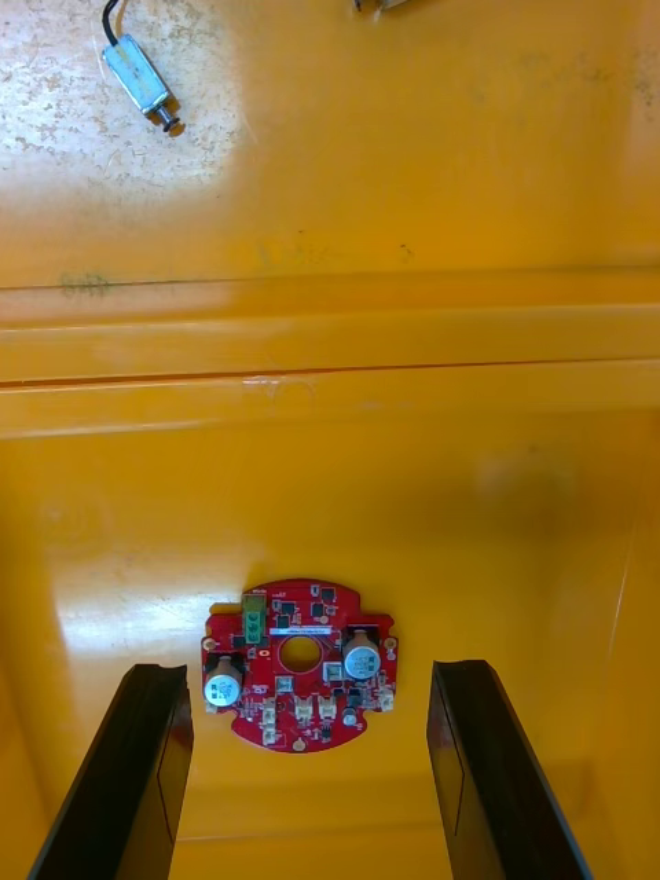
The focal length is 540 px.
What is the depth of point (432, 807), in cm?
30.0
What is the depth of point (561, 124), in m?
0.187
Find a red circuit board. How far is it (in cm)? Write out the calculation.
Location: (300, 664)
Edge pixels: (202, 666), (396, 666)
Size in pixels = 396 - 202 = 194 px
True size ≈ 9.1 cm
Distance from the camera = focal length · true size / size in pixels = 540 · 9.1 / 194 = 25.3 cm
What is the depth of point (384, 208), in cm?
19.4
